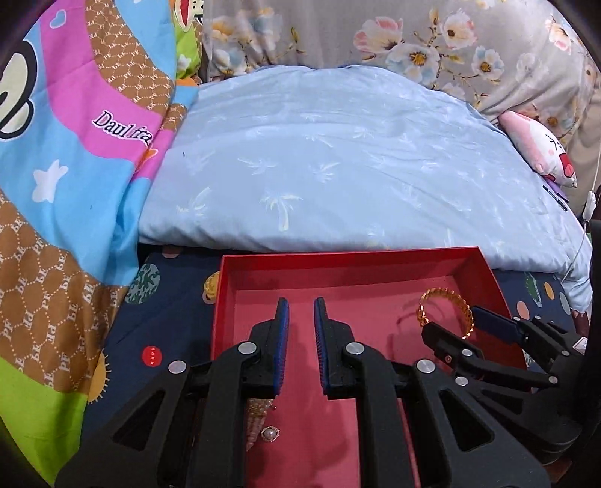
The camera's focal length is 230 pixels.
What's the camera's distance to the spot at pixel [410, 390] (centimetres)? 6.1
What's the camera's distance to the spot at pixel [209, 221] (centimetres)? 20.2
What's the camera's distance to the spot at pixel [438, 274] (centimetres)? 20.7
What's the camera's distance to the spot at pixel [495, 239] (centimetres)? 21.2
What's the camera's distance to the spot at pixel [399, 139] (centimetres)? 35.4
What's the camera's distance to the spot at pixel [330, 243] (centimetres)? 19.8
